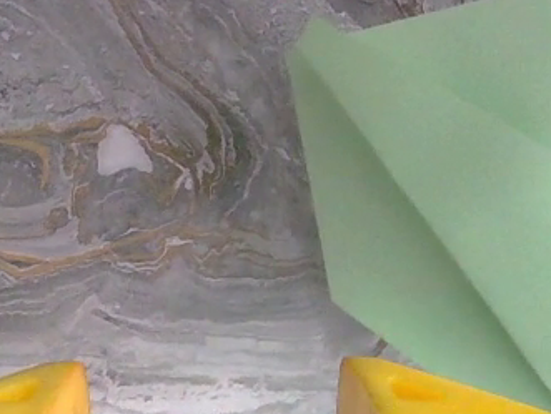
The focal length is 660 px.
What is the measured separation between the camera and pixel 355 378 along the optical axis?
86mm

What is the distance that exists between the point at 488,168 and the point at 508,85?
0.03 m

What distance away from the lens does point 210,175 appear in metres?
0.25

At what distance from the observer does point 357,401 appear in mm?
86

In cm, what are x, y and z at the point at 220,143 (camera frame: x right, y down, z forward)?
(-2.1, -2.4, 25.1)

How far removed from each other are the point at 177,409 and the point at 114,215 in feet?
0.23

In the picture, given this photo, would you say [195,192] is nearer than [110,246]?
No

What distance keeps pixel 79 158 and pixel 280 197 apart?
91mm

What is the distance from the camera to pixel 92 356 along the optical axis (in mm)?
206

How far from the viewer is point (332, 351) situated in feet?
0.92

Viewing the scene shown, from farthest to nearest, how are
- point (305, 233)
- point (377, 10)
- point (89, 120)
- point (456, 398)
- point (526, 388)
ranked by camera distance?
point (377, 10) → point (305, 233) → point (526, 388) → point (89, 120) → point (456, 398)

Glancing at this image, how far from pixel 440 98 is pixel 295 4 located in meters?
0.10

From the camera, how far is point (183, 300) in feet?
0.76

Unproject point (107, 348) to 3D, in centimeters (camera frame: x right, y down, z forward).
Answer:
(-5.4, 4.5, 21.0)

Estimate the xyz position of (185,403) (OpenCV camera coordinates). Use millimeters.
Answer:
(-31, 67, 229)

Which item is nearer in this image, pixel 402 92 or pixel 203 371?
pixel 402 92

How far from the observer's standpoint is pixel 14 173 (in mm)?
193

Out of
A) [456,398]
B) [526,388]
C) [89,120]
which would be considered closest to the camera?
[456,398]

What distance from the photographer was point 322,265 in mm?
283

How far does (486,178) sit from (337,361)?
0.11 m

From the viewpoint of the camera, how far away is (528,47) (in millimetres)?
214

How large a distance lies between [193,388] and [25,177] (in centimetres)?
9.4
